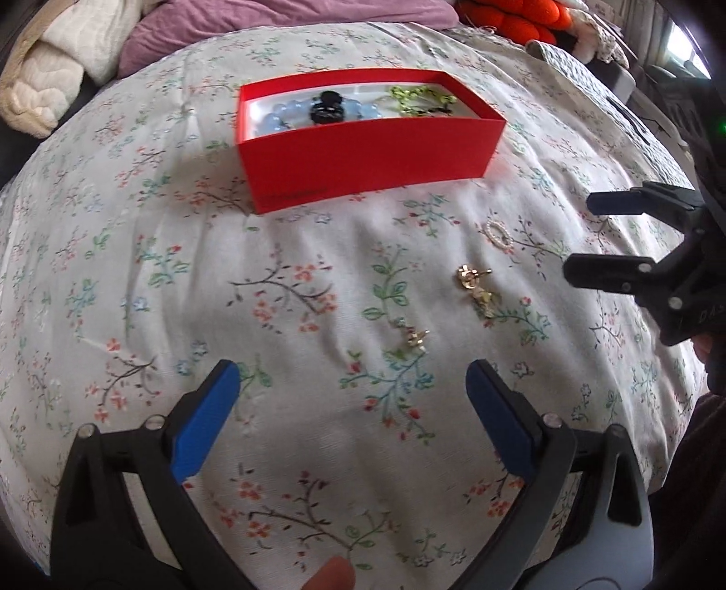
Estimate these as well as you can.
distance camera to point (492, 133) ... 15.7 centimetres
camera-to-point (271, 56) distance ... 25.9 centimetres
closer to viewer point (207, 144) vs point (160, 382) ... Point (160, 382)
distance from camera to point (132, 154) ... 19.5 centimetres
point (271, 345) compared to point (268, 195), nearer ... Point (271, 345)
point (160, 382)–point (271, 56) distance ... 37.4 centimetres
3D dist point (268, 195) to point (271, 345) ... 9.0 centimetres
